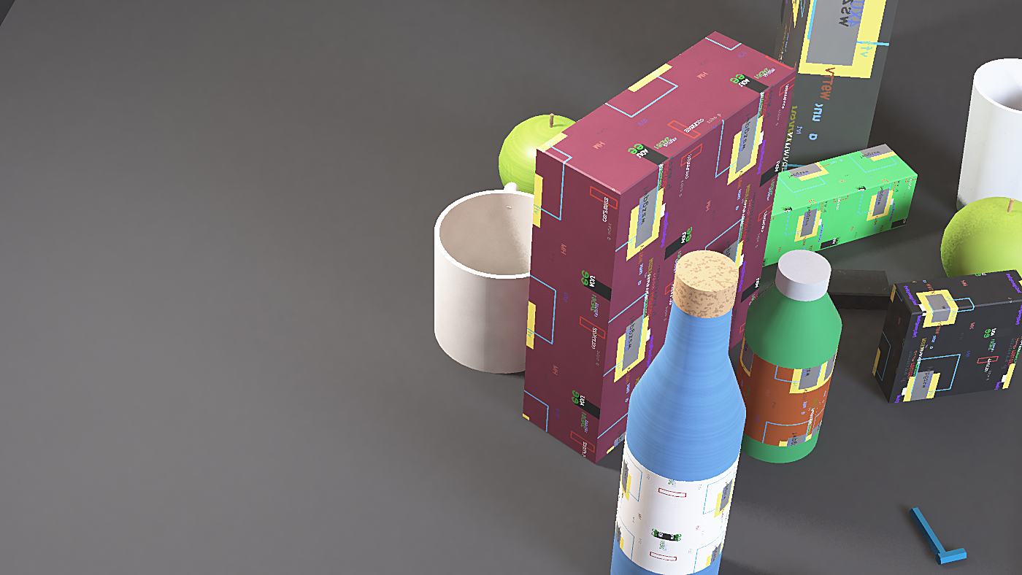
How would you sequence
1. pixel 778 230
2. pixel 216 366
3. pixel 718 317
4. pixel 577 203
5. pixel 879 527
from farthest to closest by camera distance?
pixel 778 230
pixel 216 366
pixel 879 527
pixel 577 203
pixel 718 317

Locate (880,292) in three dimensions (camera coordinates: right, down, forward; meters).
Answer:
(0.247, 0.004, 1.116)

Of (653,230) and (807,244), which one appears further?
(807,244)

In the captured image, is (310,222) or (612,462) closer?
(612,462)

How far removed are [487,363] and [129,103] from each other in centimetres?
39.8

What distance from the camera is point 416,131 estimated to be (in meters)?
1.261

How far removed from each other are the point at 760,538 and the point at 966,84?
52.3 centimetres

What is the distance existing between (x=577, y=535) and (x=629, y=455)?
12.1 cm

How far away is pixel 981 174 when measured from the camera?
1.166 metres

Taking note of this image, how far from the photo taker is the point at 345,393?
104.9 cm

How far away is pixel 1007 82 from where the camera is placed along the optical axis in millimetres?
1173

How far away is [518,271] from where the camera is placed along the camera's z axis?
3.674ft

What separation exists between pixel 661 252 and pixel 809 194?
0.773 ft

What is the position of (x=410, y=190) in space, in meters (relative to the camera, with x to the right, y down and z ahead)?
(-0.073, -0.070, 1.207)

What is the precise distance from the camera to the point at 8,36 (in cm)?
134.1

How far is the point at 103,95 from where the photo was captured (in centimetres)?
128.3

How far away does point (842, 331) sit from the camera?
1.107 metres

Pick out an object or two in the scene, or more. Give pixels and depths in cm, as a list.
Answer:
- mug (478, 300): 103.0 cm
- bottle (683, 433): 83.0 cm
